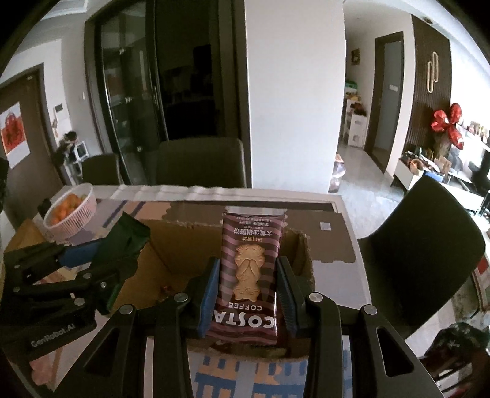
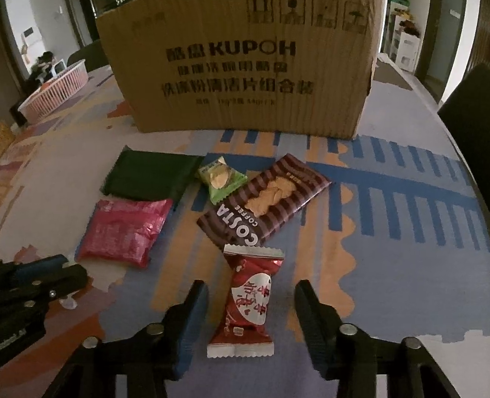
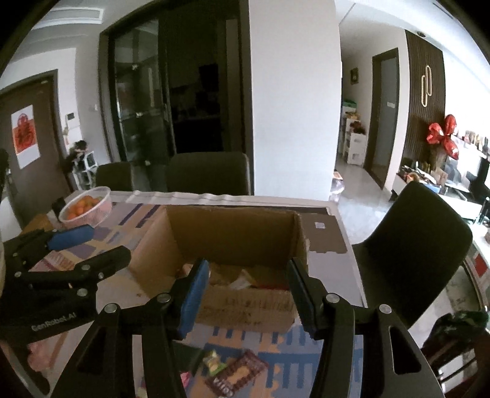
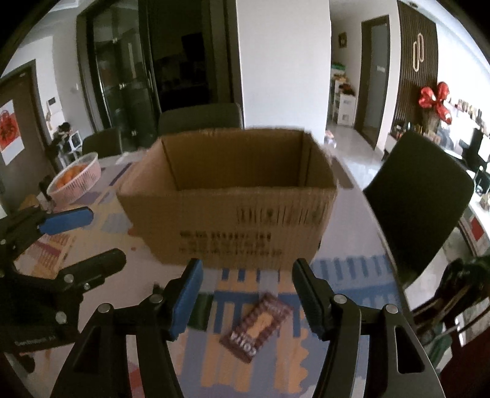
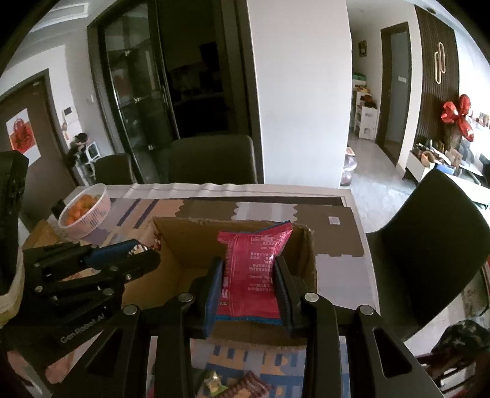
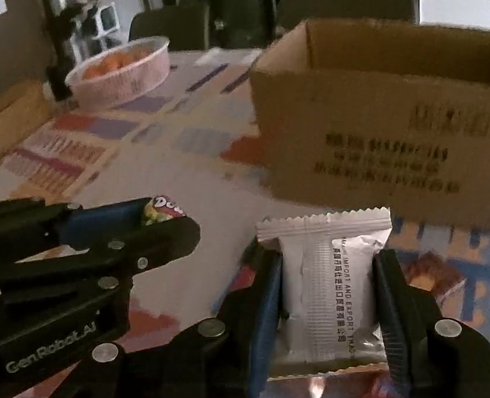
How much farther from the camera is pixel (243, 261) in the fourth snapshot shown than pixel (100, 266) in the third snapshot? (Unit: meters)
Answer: 0.15 m
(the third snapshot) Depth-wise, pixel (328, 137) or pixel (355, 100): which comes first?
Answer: pixel (328, 137)
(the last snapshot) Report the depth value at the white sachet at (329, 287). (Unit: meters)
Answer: 0.11 m
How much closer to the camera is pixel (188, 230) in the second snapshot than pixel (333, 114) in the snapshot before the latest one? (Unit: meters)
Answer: 0.86 m
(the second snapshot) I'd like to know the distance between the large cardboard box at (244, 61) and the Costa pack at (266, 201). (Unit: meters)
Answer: 0.11 m
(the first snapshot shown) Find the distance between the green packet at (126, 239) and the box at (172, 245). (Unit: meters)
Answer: 0.13 m
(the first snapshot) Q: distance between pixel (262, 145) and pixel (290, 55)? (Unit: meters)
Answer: 0.65 m
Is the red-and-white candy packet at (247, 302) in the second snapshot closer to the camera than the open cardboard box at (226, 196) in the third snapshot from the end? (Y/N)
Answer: Y
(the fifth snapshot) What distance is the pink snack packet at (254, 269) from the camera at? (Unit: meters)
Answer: 0.11 m
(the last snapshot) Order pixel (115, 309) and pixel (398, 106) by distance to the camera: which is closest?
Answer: pixel (115, 309)
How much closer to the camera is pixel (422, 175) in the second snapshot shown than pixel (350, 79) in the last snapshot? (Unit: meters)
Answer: 0.08 m
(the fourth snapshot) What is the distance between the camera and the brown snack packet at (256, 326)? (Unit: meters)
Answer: 0.20 m
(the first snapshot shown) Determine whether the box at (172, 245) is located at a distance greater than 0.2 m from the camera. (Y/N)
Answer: Y
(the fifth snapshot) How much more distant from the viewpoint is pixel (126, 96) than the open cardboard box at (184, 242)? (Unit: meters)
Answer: 0.98 m
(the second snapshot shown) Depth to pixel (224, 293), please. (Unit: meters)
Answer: 0.13 m
